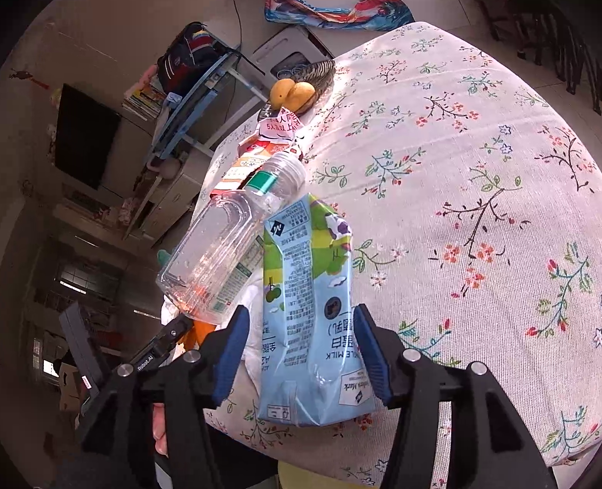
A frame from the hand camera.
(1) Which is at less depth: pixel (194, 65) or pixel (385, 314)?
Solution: Looks like pixel (385, 314).
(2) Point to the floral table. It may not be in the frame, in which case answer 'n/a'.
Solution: (474, 156)
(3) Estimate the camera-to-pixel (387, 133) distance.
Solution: It's roughly 17.4cm from the lens.
